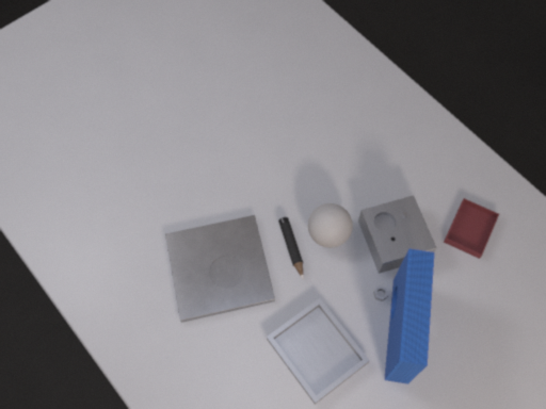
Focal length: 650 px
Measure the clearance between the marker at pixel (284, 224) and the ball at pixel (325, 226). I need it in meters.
0.02 metres
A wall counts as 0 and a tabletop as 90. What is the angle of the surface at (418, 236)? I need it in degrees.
90 degrees
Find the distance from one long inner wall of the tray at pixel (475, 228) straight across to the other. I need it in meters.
0.05 metres
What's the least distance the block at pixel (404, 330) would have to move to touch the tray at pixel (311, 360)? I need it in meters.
0.02 metres
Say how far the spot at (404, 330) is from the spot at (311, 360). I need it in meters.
0.14 metres
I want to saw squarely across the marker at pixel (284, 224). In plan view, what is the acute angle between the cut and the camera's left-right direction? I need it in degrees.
15 degrees
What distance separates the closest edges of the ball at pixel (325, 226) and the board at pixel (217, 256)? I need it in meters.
0.06 metres
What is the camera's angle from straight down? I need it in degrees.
25 degrees
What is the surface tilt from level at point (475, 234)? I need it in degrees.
0 degrees
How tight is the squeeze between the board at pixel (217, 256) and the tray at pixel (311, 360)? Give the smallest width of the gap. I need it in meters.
0.03 metres
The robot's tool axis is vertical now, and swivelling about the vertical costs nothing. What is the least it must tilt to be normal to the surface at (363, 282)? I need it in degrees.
0 degrees
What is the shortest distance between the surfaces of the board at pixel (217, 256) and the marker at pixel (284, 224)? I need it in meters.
0.03 metres
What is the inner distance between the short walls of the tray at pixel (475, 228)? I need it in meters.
0.06 metres
